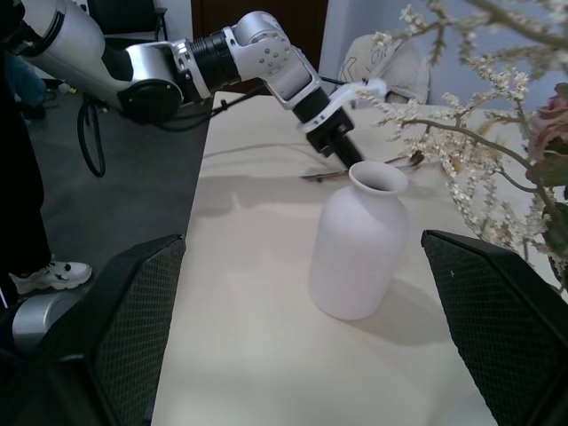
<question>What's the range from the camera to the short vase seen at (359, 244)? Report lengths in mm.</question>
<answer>about 275 millimeters</answer>
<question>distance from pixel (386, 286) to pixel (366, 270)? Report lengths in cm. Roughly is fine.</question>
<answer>about 4 centimeters</answer>
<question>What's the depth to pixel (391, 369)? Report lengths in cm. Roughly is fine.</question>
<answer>about 29 centimeters</answer>
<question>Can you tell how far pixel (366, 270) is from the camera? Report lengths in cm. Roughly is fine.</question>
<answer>about 28 centimeters</answer>
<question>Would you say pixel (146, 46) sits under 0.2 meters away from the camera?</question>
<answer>no</answer>
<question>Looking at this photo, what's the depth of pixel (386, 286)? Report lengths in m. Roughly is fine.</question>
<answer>about 0.31 meters</answer>
